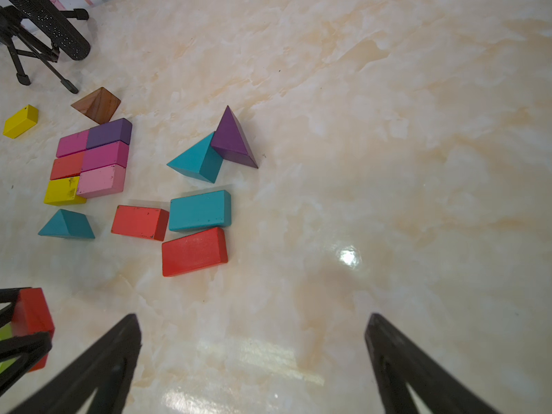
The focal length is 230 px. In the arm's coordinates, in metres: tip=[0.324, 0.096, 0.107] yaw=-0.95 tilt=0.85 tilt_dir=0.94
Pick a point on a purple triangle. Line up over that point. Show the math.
Purple triangle: at (233, 142)
Going straight down, the gripper lands at: (294, 309)
Offset right in the picture: about -0.044 m
Offset up in the picture: about 0.130 m
Picture right, in the arm's axes = (cos(yaw), sin(yaw)) = (cos(-0.95), sin(-0.95)) = (0.582, -0.813)
Picture up, in the arm's axes = (-sin(yaw), cos(yaw)) = (0.813, 0.582)
Move = offset right * picture right + offset up * picture up = -0.044 * (0.582, -0.813) + 0.130 * (0.813, 0.582) = (0.080, 0.111) m
New position = tip + move = (0.324, 0.096) + (0.080, 0.111) = (0.404, 0.207) m
Length of the move = sqrt(0.080^2 + 0.111^2) = 0.137 m
Lined up before moving (within 0.02 m)? 0.137 >= 0.02, so no
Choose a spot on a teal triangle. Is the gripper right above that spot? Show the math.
Teal triangle: at (197, 160)
Going straight down, the gripper lands at: (294, 309)
Offset right in the picture: about -0.079 m
Offset up in the picture: about 0.118 m
Picture right, in the arm's axes = (cos(yaw), sin(yaw)) = (cos(-0.95), sin(-0.95)) = (0.582, -0.813)
Picture up, in the arm's axes = (-sin(yaw), cos(yaw)) = (0.813, 0.582)
Move = offset right * picture right + offset up * picture up = -0.079 * (0.582, -0.813) + 0.118 * (0.813, 0.582) = (0.050, 0.133) m
New position = tip + move = (0.324, 0.096) + (0.050, 0.133) = (0.374, 0.229) m
Length of the move = sqrt(0.050^2 + 0.133^2) = 0.142 m
Lined up (within 0.02 m)? 0.142 >= 0.02, so no
